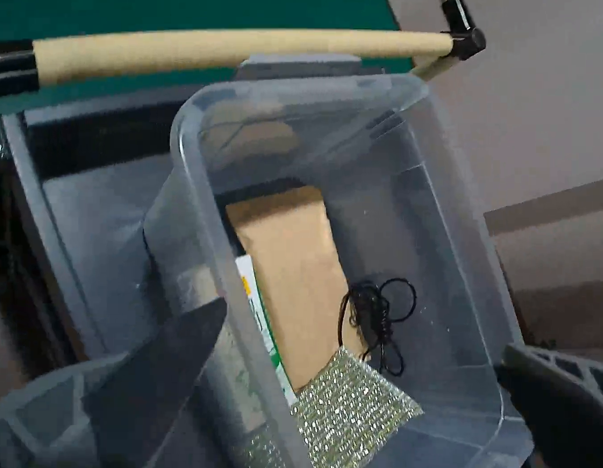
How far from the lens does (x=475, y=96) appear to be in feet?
5.672

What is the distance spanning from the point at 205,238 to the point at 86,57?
0.166 meters

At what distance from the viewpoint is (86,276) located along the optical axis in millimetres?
317

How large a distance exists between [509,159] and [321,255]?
1.602m

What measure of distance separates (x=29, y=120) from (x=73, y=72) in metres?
0.040

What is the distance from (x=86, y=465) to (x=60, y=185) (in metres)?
0.292

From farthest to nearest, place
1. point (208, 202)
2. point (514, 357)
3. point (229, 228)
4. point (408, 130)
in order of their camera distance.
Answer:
point (229, 228), point (408, 130), point (208, 202), point (514, 357)

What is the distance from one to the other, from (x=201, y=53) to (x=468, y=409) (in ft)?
1.178

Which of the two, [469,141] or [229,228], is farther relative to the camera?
[469,141]

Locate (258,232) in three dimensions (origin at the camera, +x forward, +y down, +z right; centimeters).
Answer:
(37.1, 0.0, -3.7)

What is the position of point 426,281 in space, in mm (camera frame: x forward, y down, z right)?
(358, 41, 104)

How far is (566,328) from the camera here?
201.9cm

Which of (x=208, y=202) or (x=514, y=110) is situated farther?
(x=514, y=110)

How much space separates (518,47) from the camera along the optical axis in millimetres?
1511

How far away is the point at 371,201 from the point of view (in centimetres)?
38.2

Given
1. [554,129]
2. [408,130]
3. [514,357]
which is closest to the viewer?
[514,357]

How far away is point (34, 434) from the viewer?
0.068m

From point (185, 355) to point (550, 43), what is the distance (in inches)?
69.41

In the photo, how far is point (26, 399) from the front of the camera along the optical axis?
6.8 centimetres

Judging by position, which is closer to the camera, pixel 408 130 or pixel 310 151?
pixel 408 130

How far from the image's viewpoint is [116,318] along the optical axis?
1.061 ft

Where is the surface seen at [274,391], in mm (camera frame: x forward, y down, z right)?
(194, 70, -13)

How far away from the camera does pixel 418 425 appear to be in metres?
0.375
